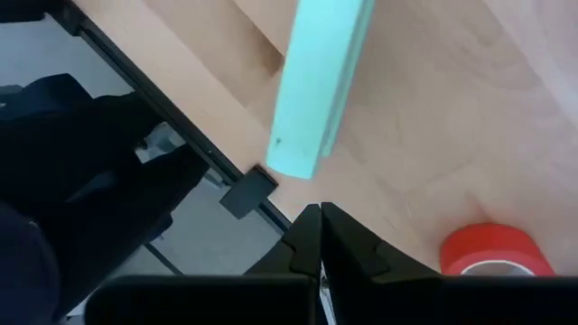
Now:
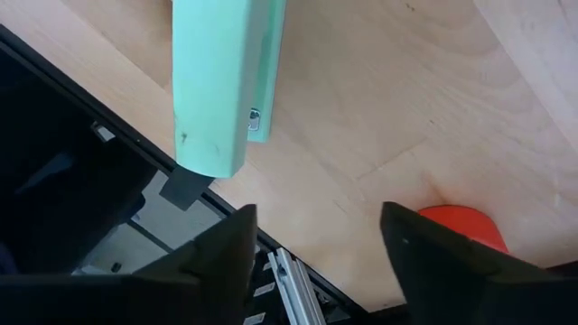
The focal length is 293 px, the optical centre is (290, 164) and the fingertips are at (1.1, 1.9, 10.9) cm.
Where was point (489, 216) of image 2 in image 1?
[530, 235]
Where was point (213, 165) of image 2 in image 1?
[298, 167]
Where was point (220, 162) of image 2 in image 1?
[305, 165]
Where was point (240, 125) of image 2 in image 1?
[326, 134]
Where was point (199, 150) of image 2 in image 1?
[289, 153]
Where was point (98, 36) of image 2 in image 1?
[198, 61]
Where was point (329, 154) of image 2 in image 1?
[382, 170]
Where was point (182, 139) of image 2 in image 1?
[276, 143]
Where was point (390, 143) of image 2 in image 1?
[440, 163]
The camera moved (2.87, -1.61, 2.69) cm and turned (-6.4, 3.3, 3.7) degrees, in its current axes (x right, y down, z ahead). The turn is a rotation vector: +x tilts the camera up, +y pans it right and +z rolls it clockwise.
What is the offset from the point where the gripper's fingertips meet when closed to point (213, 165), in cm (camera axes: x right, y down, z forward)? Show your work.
Match in image 1: (298, 167)
Lens distortion: small
Without the rotation = (298, 167) rotated by (6.4, -3.3, -3.7) degrees = (280, 134)
Shift in x = 280 - 213 = 67 px
Pixels from centre = 280 - 290 = -10 px
Depth = (focal length × move right - pixels from centre × move ahead) / shift = (293 × 2.87 - (-10) × 2.69) / 67 = (840.91 - (-26.9)) / 67 = 867.81 / 67 = 13.0 cm
Right of the camera = (x - centre x) × depth / focal length = (213 - 290) × 13.0 / 293 = -3.4 cm
Down from the camera = (y - centre y) × depth / focal length = (165 - 164) × 13.0 / 293 = 0.0 cm
From the fingertips = (right, down, depth) - fingertips = (-3.4, 0.0, 13.0) - (1.1, 1.9, 10.9) = (-4.5, -1.9, 2.1) cm
Between the fingers? no
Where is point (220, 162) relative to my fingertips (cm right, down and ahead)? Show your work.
Match in image 1: (305, 165)
Lens distortion: small
Without the rotation = (305, 165) rotated by (6.4, -3.3, -3.7) degrees = (287, 132)
Shift in x = 287 - 220 = 67 px
Pixels from centre = 287 - 290 = -3 px
Depth = (focal length × move right - pixels from centre × move ahead) / shift = (293 × 2.87 - (-3) × 2.69) / 67 = (840.91 - (-8.07)) / 67 = 848.98 / 67 = 12.7 cm
Right of the camera = (x - centre x) × depth / focal length = (220 - 290) × 12.7 / 293 = -3.0 cm
Down from the camera = (y - centre y) × depth / focal length = (162 - 164) × 12.7 / 293 = -0.1 cm
From the fingertips = (right, down, depth) - fingertips = (-3.0, -0.1, 12.7) - (1.1, 1.9, 10.9) = (-4.1, -2.0, 1.8) cm
Between the fingers? no
